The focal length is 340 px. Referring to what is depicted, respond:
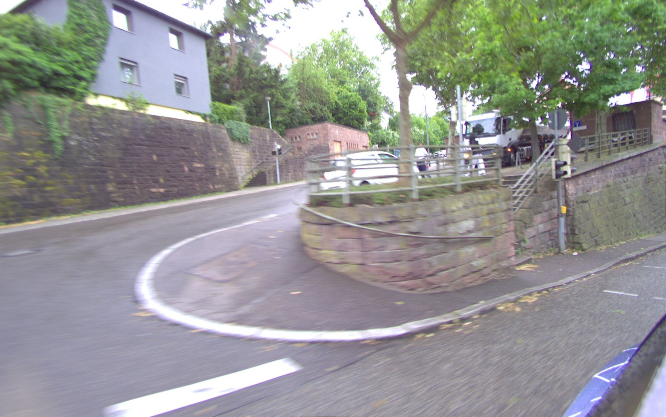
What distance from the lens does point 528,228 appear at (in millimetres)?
9538

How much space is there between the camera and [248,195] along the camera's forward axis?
18.5 metres

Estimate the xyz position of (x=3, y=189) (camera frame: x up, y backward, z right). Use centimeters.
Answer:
(54, -1328, -1255)

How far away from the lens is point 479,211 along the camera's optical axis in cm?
659

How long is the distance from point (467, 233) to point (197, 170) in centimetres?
1939

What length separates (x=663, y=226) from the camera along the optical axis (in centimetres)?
1725

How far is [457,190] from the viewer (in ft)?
21.2

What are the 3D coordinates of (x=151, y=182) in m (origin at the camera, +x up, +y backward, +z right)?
(1.17, -18.93, -9.76)

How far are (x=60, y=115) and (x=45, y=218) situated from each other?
4835mm

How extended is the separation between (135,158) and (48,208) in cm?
491

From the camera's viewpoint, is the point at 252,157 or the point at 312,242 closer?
the point at 312,242

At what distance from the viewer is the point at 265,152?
31448 mm

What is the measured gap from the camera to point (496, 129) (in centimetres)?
1890

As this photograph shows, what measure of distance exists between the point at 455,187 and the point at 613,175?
1187 centimetres

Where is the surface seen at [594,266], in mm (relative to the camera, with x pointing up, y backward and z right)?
(-1479, -8518, 6568)

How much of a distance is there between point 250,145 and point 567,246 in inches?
963

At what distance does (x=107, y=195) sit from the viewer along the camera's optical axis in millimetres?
16742

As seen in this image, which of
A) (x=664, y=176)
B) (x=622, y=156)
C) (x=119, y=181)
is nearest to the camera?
(x=622, y=156)

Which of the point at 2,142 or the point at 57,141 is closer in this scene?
the point at 2,142

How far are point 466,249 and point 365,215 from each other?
215cm

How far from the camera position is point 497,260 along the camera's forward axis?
274 inches

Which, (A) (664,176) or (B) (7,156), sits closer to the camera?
(B) (7,156)

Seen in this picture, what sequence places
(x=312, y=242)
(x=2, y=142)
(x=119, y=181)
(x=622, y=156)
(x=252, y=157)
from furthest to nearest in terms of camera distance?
1. (x=252, y=157)
2. (x=119, y=181)
3. (x=622, y=156)
4. (x=2, y=142)
5. (x=312, y=242)
